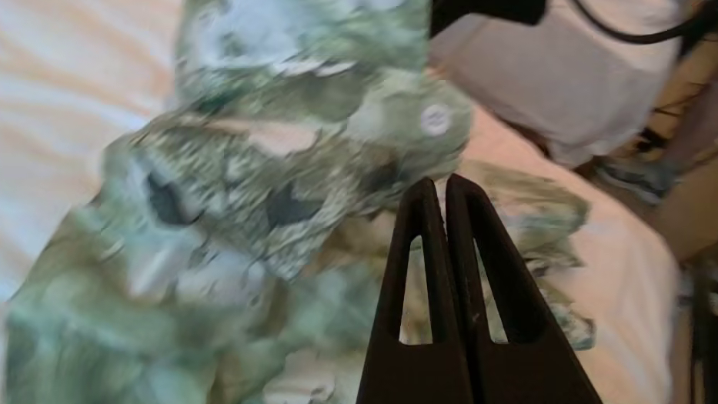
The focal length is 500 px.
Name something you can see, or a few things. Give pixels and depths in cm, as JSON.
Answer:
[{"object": "shirt", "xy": [227, 240], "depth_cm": 18.3}]

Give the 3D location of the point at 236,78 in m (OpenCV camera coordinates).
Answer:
(-0.045, -0.045, 0.188)

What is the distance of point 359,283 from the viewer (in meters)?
0.298

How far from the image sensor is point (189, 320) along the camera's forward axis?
0.203 meters

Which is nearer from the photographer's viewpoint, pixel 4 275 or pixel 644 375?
pixel 4 275

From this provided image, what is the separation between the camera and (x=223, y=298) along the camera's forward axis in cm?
20.5

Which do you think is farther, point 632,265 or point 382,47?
point 632,265

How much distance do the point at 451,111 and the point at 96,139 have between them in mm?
291

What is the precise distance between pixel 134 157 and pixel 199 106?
0.035 metres

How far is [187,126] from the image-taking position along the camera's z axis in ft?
0.560

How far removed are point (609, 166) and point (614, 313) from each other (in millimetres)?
1361

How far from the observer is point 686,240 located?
5.498 ft

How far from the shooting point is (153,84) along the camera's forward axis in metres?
0.409

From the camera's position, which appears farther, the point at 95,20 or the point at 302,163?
the point at 95,20

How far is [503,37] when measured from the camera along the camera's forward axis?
99.3 cm

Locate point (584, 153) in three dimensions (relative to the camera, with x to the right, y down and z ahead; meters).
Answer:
(0.529, -0.114, 1.131)

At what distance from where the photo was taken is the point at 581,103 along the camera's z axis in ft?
3.342

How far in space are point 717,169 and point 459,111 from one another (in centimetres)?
233.0
